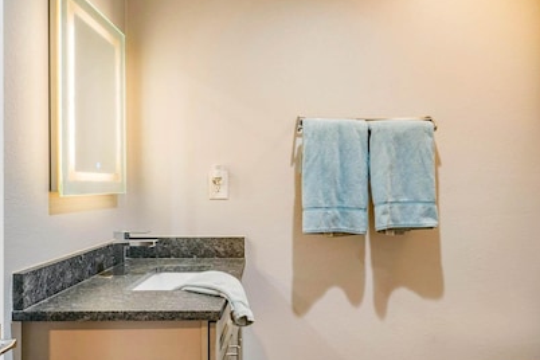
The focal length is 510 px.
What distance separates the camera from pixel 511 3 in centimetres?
236

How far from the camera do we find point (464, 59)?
236 cm

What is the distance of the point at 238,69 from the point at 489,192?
1.31m

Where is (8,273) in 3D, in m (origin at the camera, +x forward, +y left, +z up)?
(1.39, 0.71, -0.25)

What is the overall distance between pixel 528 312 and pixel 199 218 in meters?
1.61

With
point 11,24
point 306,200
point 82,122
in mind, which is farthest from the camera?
point 306,200

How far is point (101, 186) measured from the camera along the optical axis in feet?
6.35

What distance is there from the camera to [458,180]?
2362 mm

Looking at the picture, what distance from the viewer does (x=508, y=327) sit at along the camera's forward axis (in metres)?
2.35

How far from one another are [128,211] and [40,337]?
98cm

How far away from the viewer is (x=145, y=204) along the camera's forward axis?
239 centimetres

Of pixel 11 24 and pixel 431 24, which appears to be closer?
pixel 11 24

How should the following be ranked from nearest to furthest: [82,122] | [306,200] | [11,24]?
[11,24]
[82,122]
[306,200]

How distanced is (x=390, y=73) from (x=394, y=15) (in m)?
0.27

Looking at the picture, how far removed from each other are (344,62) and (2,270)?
1797 mm

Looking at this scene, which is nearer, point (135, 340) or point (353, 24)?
point (135, 340)

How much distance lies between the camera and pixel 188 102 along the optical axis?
7.82 ft

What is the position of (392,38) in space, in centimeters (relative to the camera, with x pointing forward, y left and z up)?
(237, -57, 66)

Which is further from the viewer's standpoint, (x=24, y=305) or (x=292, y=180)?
(x=292, y=180)

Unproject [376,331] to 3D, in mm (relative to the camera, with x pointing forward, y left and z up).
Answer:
(2346, -499, -706)

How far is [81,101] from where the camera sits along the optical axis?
180 centimetres

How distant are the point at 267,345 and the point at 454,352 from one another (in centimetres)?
88

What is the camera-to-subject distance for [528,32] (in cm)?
236
